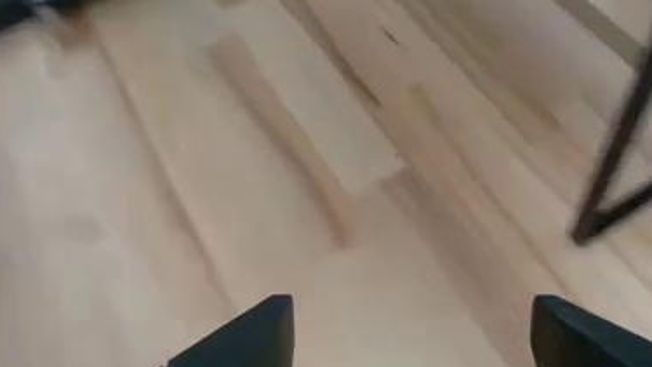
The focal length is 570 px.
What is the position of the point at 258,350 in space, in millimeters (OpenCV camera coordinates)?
(-10, 24, 81)

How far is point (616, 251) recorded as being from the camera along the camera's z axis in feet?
0.999

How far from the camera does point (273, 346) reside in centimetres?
8.8

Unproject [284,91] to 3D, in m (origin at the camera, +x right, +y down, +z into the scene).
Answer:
(-0.029, -0.064, 0.409)

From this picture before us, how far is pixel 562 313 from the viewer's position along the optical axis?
0.091 meters

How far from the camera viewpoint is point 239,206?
0.368 metres

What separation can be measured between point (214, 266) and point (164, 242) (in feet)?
0.131

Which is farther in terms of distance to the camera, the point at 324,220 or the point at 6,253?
the point at 6,253

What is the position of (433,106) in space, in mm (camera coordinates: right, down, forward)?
(72, -50, 378)

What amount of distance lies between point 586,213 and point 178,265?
0.780 feet

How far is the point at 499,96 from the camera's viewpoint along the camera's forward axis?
372mm

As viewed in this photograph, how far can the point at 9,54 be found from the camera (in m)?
0.485

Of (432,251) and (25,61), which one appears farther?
(25,61)

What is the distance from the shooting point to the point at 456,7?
0.419 metres

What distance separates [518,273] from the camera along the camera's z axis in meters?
0.309

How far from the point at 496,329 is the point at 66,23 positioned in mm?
418

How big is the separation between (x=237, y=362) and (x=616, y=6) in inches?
7.70

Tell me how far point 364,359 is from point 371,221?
0.273ft

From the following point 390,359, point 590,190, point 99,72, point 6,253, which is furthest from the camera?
point 99,72

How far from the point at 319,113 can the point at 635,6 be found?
0.224 meters

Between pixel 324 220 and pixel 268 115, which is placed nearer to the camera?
pixel 324 220

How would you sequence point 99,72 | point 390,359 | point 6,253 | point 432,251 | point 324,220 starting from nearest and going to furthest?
point 390,359 < point 432,251 < point 324,220 < point 6,253 < point 99,72

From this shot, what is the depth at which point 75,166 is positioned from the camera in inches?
16.19
